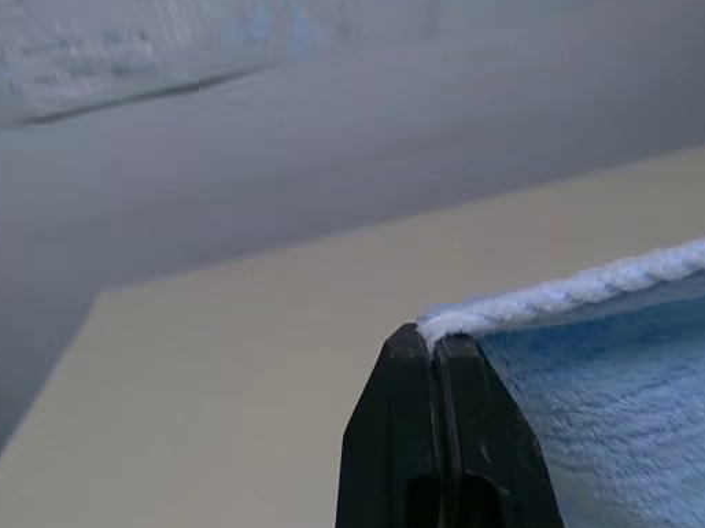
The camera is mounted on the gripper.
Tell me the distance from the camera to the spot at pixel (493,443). 7.7cm
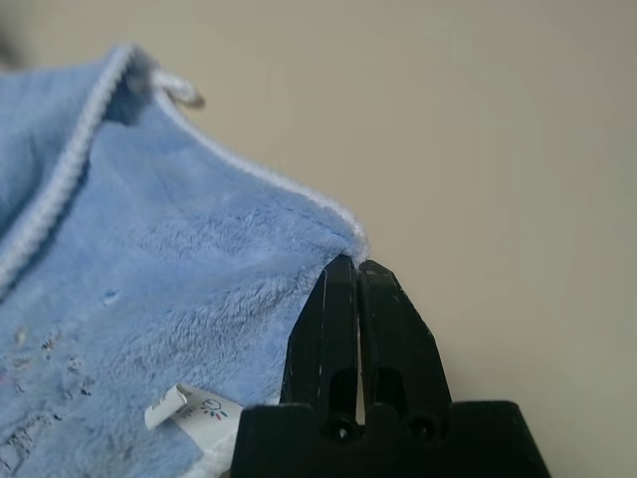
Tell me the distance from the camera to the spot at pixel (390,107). 24.9cm
